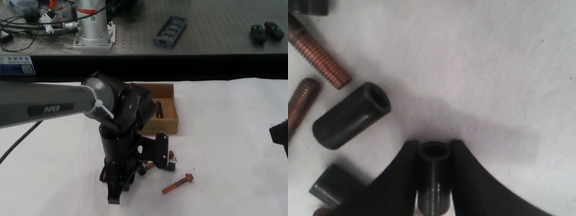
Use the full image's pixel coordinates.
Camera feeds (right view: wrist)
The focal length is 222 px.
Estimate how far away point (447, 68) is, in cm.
10.7
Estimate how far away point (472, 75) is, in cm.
10.6
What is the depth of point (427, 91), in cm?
11.2
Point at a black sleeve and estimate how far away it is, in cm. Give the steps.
Location: (434, 189)
Endpoints: (418, 178), (450, 178)
Size in pixels = 450 - 418 = 32 px
True size ≈ 1.5 cm
Distance = focal length · true size / size in pixels = 222 · 1.5 / 32 = 10.4 cm
